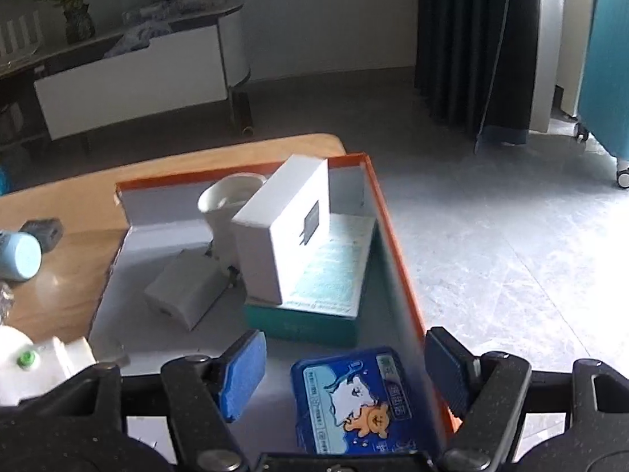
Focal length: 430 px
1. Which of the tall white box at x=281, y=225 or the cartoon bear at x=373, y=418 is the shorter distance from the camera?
The cartoon bear.
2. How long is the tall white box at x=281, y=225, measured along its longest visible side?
9 centimeters.
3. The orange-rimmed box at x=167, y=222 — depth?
36 centimeters.
